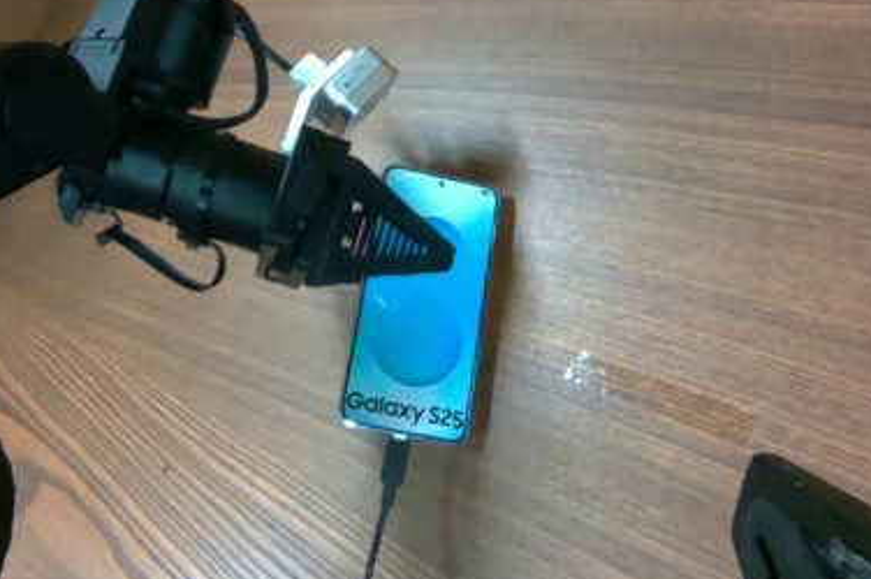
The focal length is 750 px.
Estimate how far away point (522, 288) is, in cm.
42.1
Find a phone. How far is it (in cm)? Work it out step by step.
Pixel: (420, 318)
Opposite edges: (401, 434), (448, 177)
Size in pixels = √((448 - 401)² + (434 - 177)²) = 261 px
Actual size ≈ 14.1 cm
Distance = focal length × actual size / size in pixels = 750 × 14.1 / 261 = 40.5 cm
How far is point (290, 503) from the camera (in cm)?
46.2
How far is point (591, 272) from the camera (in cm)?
40.1
